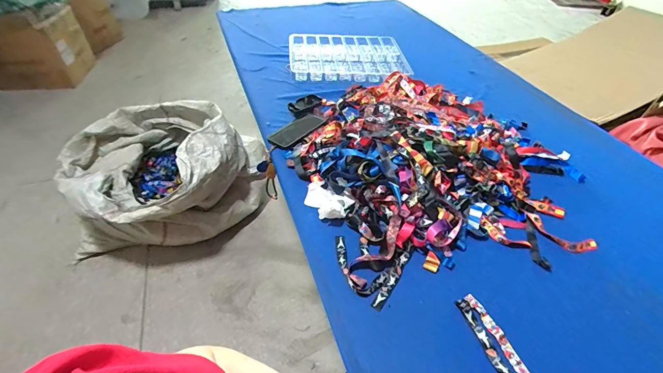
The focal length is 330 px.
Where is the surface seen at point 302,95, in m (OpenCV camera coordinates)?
(-0.093, -0.294, 1.077)

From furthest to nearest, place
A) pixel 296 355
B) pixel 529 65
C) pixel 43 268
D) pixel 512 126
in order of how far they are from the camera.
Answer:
pixel 529 65, pixel 43 268, pixel 296 355, pixel 512 126

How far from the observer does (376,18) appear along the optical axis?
1769mm

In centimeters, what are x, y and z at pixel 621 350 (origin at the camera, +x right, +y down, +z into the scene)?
(51.1, 28.8, 58.5)

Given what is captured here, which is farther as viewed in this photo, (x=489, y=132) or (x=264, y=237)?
(x=264, y=237)

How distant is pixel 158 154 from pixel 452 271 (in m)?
1.480

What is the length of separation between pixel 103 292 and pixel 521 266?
1444 mm

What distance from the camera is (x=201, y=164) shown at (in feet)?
4.202

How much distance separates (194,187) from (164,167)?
42.5 centimetres

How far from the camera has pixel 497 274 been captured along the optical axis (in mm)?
658

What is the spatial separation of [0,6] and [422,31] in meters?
2.212

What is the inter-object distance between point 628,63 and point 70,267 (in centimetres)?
291.7

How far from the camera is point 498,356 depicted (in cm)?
52.3

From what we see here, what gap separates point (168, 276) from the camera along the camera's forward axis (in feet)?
4.493

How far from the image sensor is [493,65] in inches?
53.94

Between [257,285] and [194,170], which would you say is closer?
[194,170]

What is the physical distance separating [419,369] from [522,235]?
0.376 metres

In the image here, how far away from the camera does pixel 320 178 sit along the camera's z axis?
2.476 ft

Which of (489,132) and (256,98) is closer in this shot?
(489,132)

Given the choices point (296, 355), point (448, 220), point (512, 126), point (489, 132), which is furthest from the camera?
point (296, 355)

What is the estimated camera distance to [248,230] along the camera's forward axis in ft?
5.181

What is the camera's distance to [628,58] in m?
1.839

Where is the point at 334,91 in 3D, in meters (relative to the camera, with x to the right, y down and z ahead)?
(0.010, -0.323, 1.130)
